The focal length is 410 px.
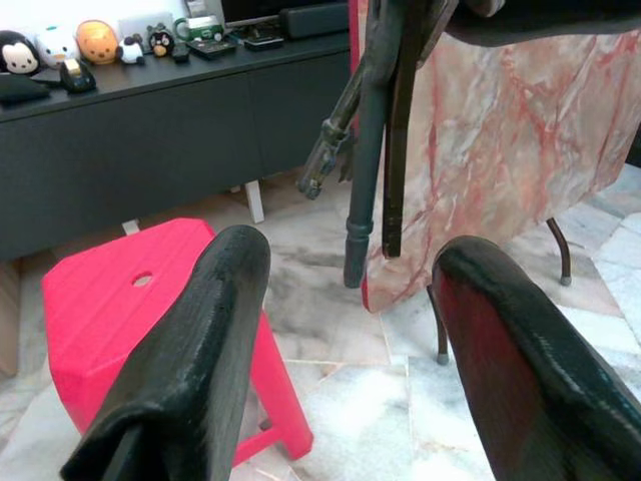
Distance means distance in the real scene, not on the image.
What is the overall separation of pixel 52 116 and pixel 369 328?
0.926m

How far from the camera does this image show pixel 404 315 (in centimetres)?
113.4

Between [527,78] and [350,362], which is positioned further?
[350,362]

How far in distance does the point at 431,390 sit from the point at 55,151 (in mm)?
1055

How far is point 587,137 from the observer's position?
3.104 feet

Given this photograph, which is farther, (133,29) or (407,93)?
(133,29)

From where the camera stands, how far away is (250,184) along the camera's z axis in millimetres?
1413

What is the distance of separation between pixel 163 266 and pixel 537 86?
0.734m

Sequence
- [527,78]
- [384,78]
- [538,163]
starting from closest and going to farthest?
[384,78] → [527,78] → [538,163]

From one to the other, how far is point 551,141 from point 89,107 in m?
1.048

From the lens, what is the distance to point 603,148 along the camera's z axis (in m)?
1.015

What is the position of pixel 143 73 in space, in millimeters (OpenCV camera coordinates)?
(-479, -437, 1090)

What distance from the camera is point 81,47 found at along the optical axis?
1.171 metres

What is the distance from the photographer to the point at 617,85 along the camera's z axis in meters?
0.905

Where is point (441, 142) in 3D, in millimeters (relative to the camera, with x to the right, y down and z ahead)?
(198, -158, 683)

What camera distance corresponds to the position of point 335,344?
3.511ft

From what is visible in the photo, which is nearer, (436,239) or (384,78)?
(384,78)

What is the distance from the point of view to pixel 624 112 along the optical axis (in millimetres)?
985

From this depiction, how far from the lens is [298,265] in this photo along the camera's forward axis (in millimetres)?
1328

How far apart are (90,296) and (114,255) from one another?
0.096 meters

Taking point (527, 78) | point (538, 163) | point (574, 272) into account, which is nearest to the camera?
point (527, 78)

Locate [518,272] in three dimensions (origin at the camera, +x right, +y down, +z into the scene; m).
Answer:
(0.041, 0.007, 0.086)

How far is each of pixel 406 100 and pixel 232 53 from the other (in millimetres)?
1232
